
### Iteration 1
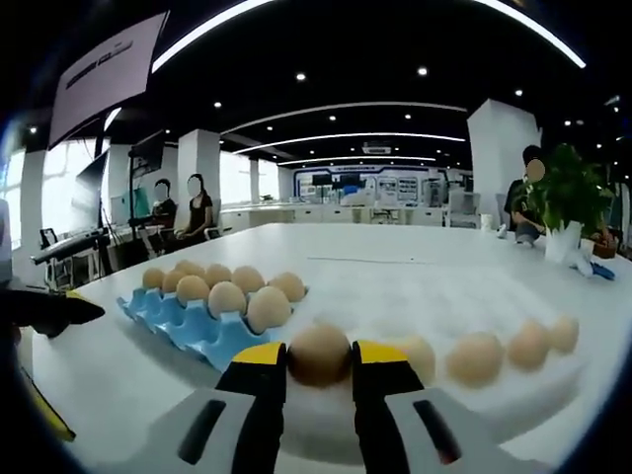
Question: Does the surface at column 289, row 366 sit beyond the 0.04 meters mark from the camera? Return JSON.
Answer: {"value": true}


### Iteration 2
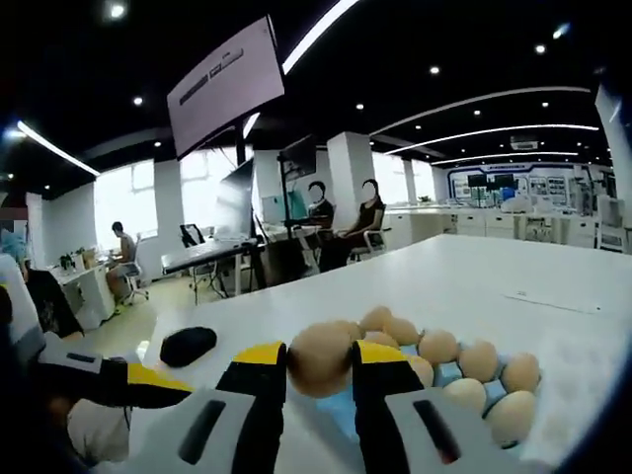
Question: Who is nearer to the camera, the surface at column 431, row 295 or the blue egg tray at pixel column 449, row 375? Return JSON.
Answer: {"value": "blue egg tray at pixel column 449, row 375"}


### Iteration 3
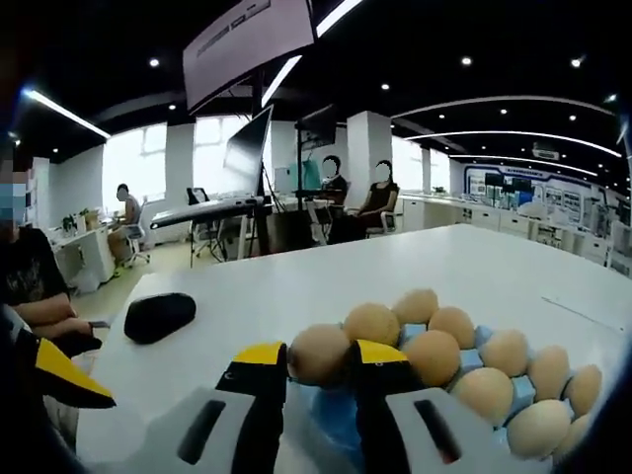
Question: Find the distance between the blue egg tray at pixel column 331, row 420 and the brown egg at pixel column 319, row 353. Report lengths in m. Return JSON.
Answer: {"value_m": 0.042}


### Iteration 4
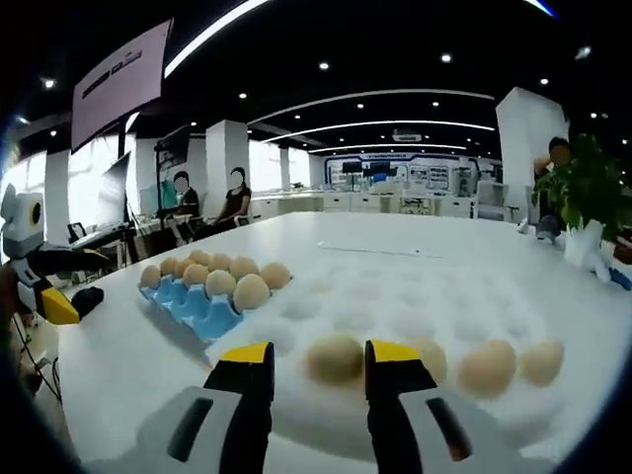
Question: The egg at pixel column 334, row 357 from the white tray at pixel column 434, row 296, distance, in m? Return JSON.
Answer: {"value_m": 0.137}

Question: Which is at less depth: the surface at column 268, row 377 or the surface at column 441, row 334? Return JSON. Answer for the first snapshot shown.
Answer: {"value": "surface at column 268, row 377"}

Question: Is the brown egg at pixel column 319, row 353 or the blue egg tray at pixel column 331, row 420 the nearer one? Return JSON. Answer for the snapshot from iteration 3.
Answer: {"value": "blue egg tray"}

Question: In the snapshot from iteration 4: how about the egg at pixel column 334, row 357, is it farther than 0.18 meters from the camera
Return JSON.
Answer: {"value": false}

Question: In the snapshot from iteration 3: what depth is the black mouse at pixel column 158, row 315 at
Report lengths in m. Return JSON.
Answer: {"value_m": 0.165}

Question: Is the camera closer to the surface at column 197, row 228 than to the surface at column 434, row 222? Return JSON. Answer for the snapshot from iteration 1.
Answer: {"value": true}

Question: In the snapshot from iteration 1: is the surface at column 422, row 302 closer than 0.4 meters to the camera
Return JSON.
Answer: {"value": true}

